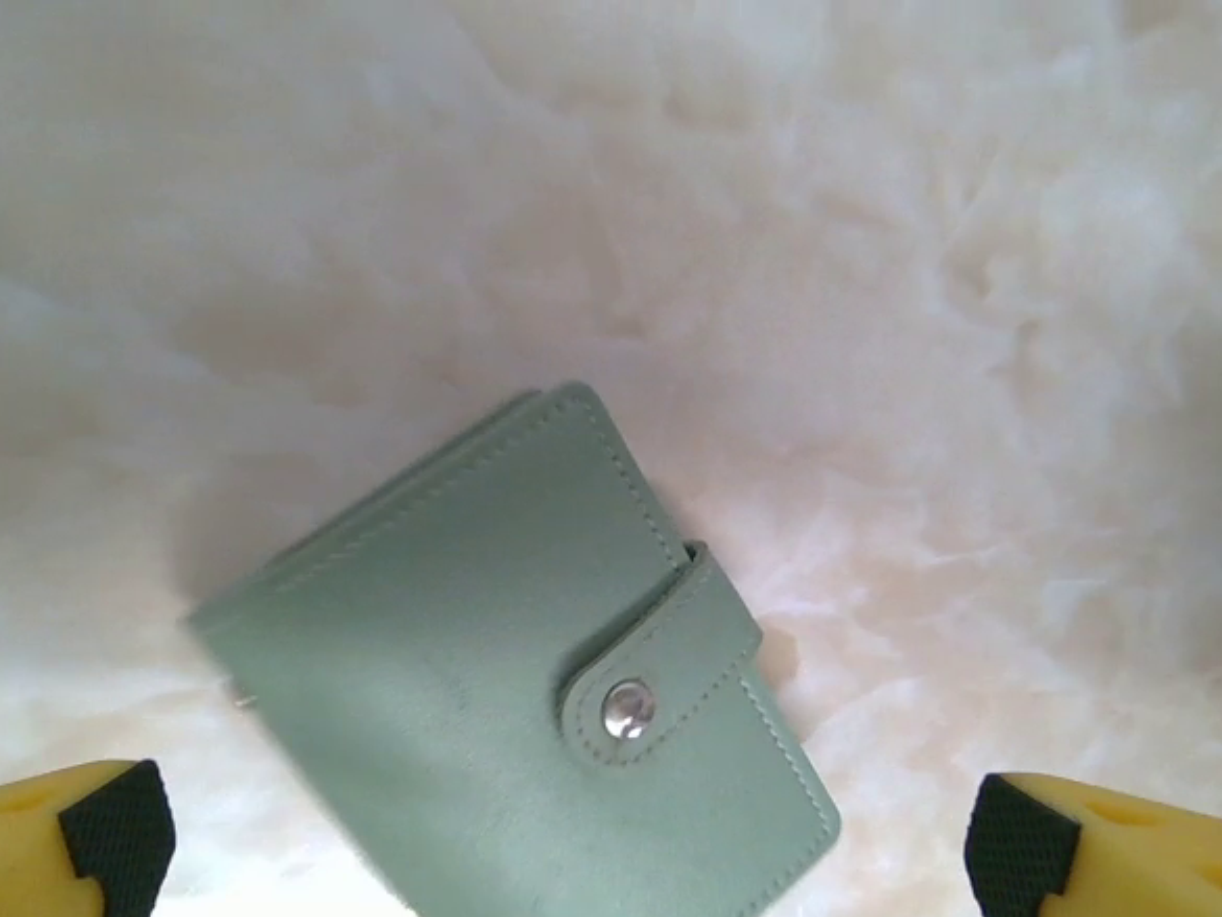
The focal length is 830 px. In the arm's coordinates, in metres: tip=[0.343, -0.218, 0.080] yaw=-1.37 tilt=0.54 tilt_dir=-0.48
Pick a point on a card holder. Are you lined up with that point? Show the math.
Card holder: at (500, 663)
Where the gripper would land: (465, 694)
Offset right in the picture ≈ 0.005 m
Offset up in the picture ≈ 0.006 m
Picture right, in the arm's axes = (cos(yaw), sin(yaw)) = (cos(-1.37), sin(-1.37)) = (0.199, -0.980)
Picture up, in the arm's axes = (-sin(yaw), cos(yaw)) = (0.980, 0.199)
Move = offset right × picture right + offset up × picture up = 0.005 × (0.199, -0.980) + 0.006 × (0.980, 0.199) = (0.007, -0.004) m
Goal = tip + move = (0.343, -0.218) + (0.007, -0.004) = (0.350, -0.222) m
Length of the move = √(0.007² + (-0.004)²) = 0.008 m
Lined up (within 0.02 m)? 0.008 < 0.02, so yes
